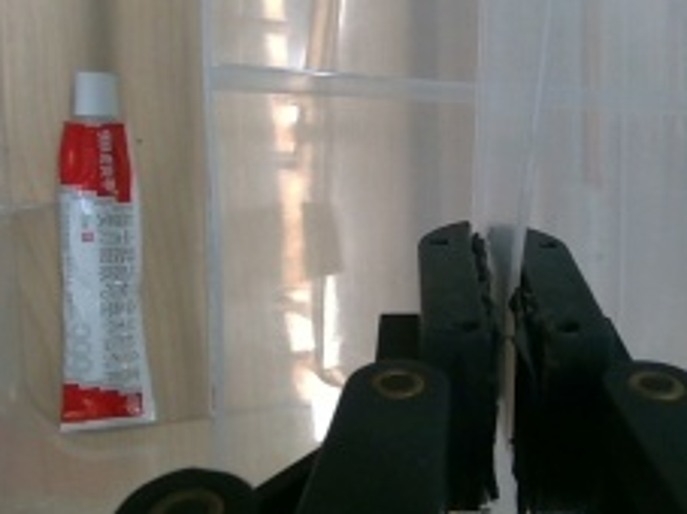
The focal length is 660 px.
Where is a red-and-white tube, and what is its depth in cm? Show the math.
Position in the image: (104, 276)
Opposite edges: (104, 73), (109, 424)
Apparent span = sqrt((109 - 104)**2 + (424 - 73)**2) = 351 px
Actual span ~ 12.3 cm
Distance = focal length * actual span / apparent span = 660 * 12.3 / 351 = 23.1 cm
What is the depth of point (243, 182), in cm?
24.3
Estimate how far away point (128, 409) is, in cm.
23.5
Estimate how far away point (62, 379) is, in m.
0.228
